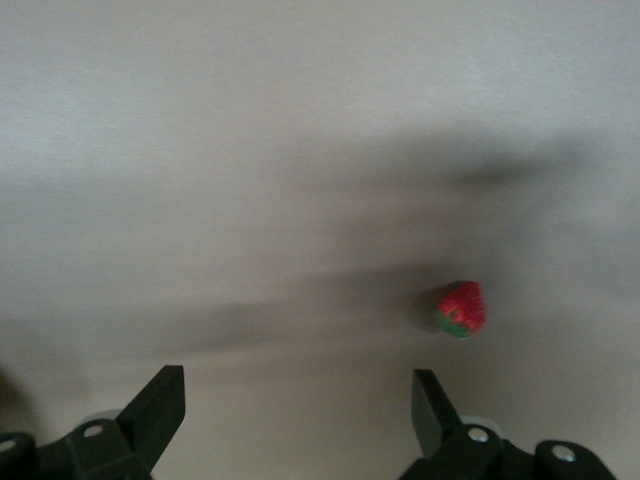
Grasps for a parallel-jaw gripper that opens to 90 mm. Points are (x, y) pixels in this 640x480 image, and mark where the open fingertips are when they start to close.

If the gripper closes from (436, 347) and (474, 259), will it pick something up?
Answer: Yes

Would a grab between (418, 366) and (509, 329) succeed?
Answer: No

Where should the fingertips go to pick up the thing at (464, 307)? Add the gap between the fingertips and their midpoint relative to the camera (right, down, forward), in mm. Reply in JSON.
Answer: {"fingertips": [[445, 270], [467, 339]], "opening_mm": 56, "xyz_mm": [91, 42, 264]}

